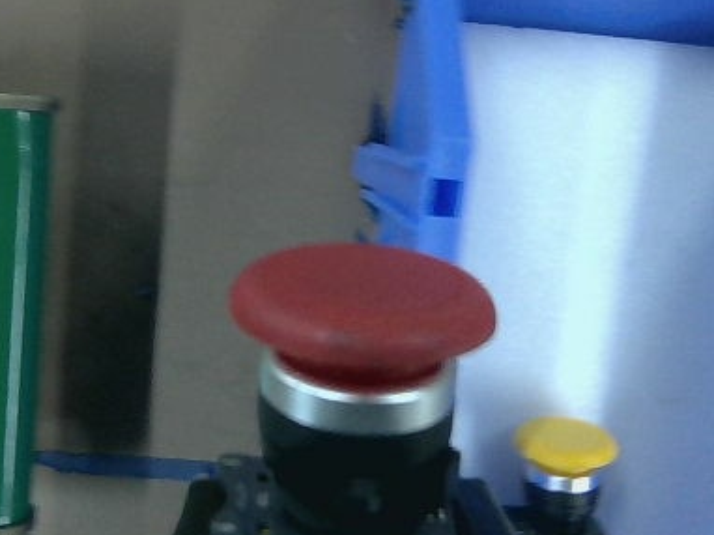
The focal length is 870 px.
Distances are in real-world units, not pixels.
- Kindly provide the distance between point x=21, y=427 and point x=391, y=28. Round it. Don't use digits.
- Twenty-two centimetres.
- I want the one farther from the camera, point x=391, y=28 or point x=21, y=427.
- Point x=391, y=28.
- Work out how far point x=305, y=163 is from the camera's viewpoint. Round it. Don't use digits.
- Thirty-seven centimetres.
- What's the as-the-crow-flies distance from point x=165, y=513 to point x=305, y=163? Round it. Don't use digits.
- Seventeen centimetres.
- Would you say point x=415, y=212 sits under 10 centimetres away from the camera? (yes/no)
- No.
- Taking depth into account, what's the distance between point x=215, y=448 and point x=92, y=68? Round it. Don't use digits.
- Seventeen centimetres.
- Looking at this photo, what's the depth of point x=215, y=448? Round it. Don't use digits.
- Thirty-nine centimetres.
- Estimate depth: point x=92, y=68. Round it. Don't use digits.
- Thirty-five centimetres.
